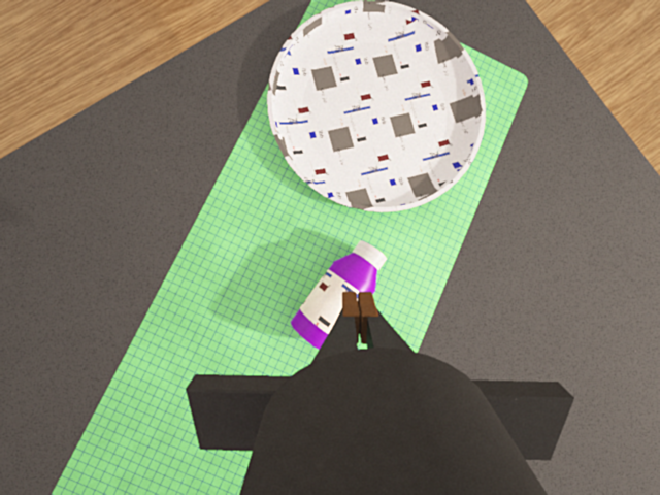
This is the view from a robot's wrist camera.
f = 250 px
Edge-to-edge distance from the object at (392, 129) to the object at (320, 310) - 3.2 centimetres
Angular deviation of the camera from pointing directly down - 6°
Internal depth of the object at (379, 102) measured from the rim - 1.5 centimetres
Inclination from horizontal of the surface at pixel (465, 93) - 23°
